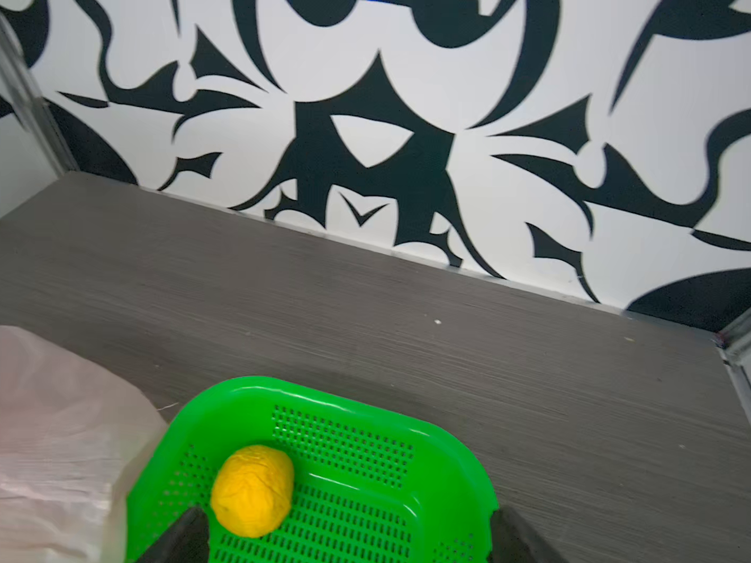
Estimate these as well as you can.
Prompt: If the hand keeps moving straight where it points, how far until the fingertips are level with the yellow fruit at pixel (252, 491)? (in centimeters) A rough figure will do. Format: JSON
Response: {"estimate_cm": 14}

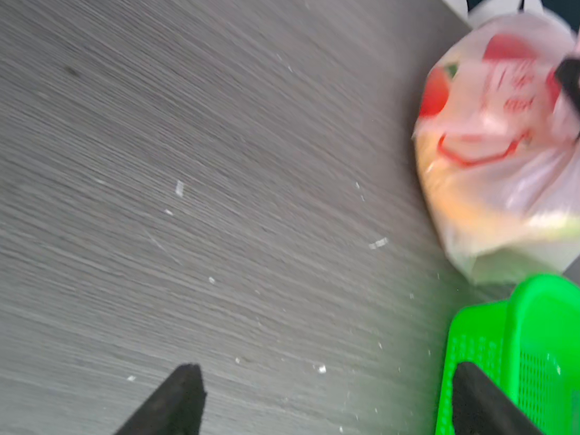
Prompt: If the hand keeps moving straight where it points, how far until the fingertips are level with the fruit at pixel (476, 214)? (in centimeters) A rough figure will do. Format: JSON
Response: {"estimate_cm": 21}

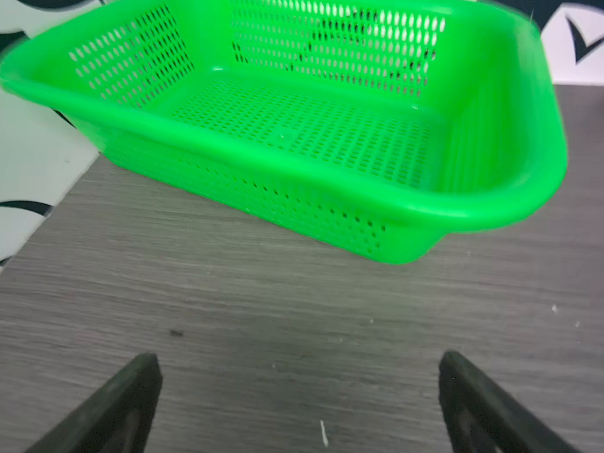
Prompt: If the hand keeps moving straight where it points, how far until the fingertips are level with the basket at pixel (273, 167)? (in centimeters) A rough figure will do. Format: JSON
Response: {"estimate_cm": 7}

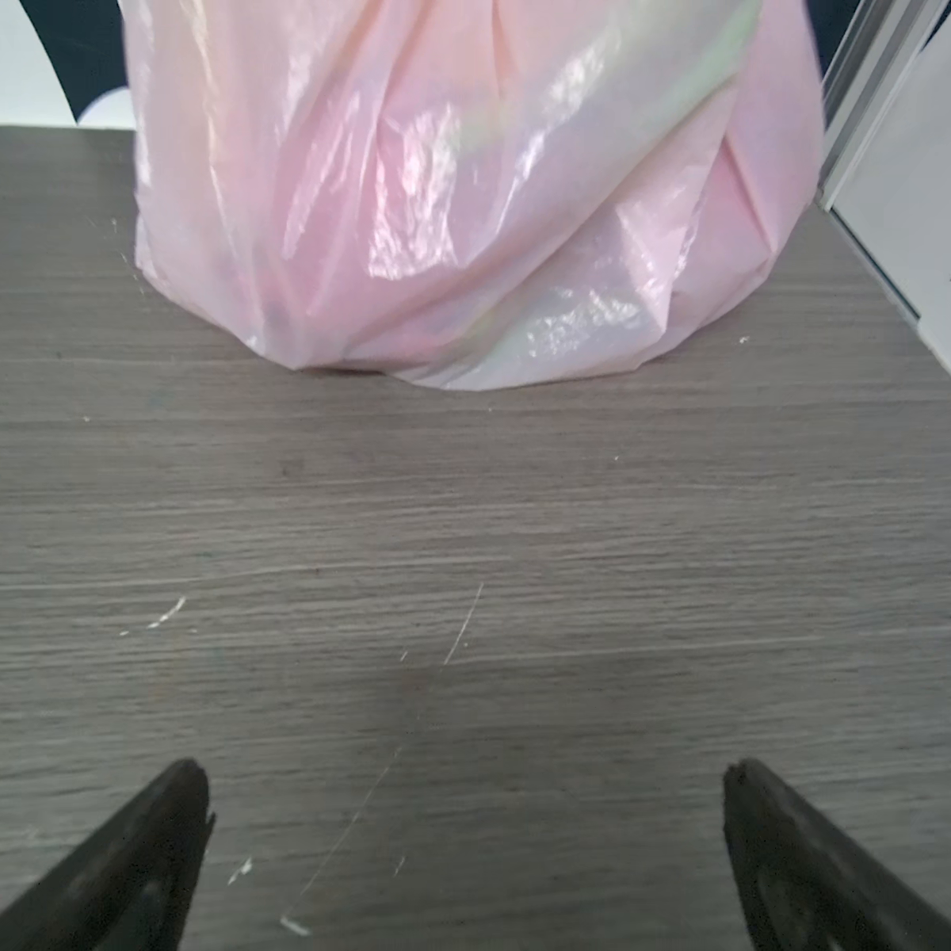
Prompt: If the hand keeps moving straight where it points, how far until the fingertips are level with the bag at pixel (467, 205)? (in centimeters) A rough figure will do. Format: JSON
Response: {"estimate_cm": 10}

